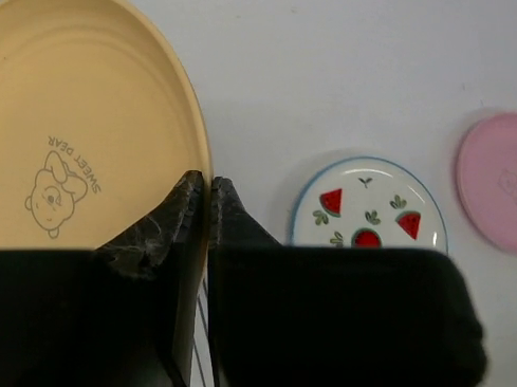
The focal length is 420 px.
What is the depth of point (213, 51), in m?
0.551
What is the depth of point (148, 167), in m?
0.183
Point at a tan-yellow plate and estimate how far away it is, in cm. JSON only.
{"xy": [58, 125], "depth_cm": 21.4}
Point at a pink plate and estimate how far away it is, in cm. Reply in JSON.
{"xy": [510, 162], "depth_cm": 58.9}
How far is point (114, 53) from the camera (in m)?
0.194
